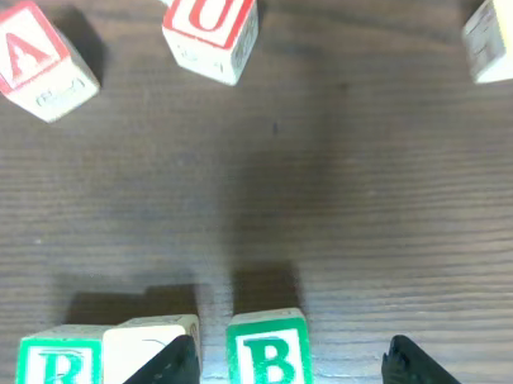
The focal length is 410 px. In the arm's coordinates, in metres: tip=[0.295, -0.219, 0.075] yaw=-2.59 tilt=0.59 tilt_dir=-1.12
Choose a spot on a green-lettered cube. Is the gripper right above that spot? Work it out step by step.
Green-lettered cube: at (267, 333)
Where the gripper would land: (273, 325)
Error right in the image ≈ -0.002 m
Error up in the image ≈ -0.003 m
Image right, in the arm's axes = (cos(yaw), sin(yaw)) = (cos(-2.59), sin(-2.59)) = (-0.852, -0.524)
Image up, in the arm's axes = (-sin(yaw), cos(yaw)) = (0.524, -0.852)
Move = error right × image right + error up × image up = -0.002 × (-0.852, -0.524) + (-0.003) × (0.524, -0.852) = (0.000, 0.004) m
New position = tip + move = (0.295, -0.219) + (0.000, 0.004) = (0.295, -0.215) m
Length of the move = √(0.000² + 0.004²) = 0.004 m
Lined up (within 0.02 m)? 0.004 < 0.02, so yes
